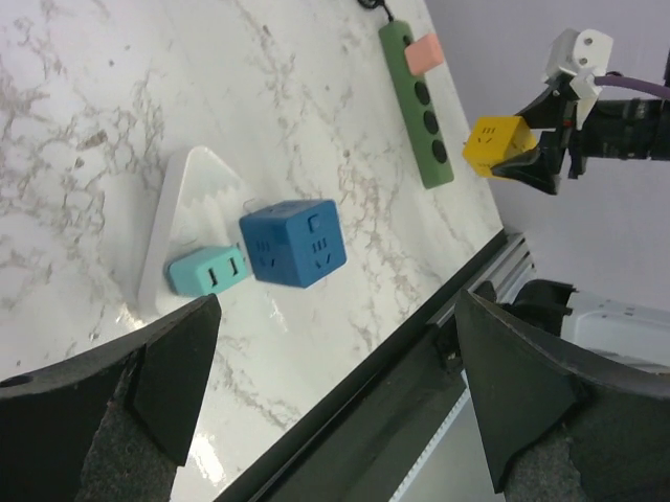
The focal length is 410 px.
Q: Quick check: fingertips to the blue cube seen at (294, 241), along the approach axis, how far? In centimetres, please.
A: 12.6 cm
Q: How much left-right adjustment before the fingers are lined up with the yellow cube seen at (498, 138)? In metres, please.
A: 0.193 m right
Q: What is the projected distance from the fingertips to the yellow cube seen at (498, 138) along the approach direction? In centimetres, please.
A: 34.1 cm
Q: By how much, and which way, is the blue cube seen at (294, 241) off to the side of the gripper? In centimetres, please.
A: 3.3 cm left
